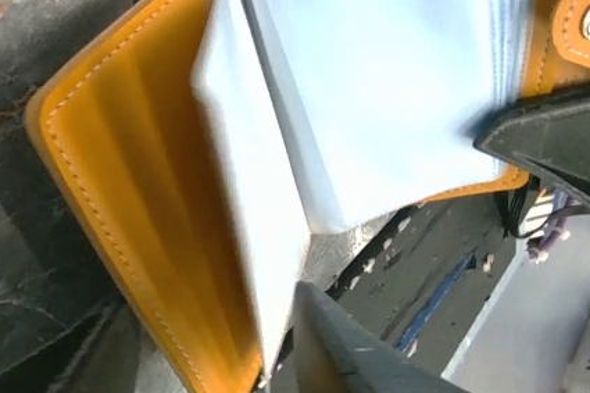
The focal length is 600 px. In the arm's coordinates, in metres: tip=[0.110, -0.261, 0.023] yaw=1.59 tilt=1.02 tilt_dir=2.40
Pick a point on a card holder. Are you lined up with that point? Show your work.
Card holder: pixel (120, 132)
Going straight down, the gripper lands at: (214, 296)
Gap right in the image ~ -0.029 m
Gap up in the image ~ 0.043 m
Image right, in the arm's axes = (cos(yaw), sin(yaw)) = (cos(1.59), sin(1.59)) = (-0.019, 1.000)
Image up, in the arm's axes = (-sin(yaw), cos(yaw)) = (-1.000, -0.019)
Move = gap right * image right + gap up * image up = -0.029 * (-0.019, 1.000) + 0.043 * (-1.000, -0.019) = (-0.042, -0.030) m
Target = tip + move = (0.110, -0.261) + (-0.042, -0.030) = (0.068, -0.291) m
Distance to move = sqrt((-0.042)**2 + (-0.030)**2) = 0.052 m
Lined up (within 0.02 m)? 0.052 >= 0.02, so no
